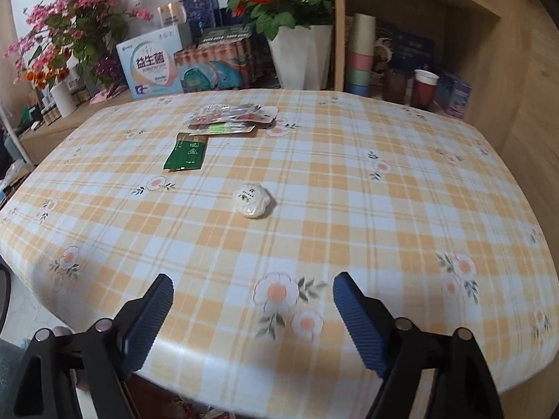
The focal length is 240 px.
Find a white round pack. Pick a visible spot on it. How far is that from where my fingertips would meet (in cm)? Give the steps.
Where the fingertips would meet: pixel (256, 280), depth: about 12.9 cm
White round pack: pixel (252, 200), depth: about 25.7 cm
Forward = object depth - fingertip depth = 25.7 - 12.9 = 12.8 cm
Right of the fingertips: about -0.3 cm
Down from the fingertips: about -5.2 cm
Distance = sqrt(forward^2 + right^2 + down^2) = sqrt(12.8^2 + (-0.3)^2 + (-5.2)^2) = 13.8 cm
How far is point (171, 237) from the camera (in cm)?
25.3
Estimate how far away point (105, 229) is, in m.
0.271
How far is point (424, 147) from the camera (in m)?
0.331
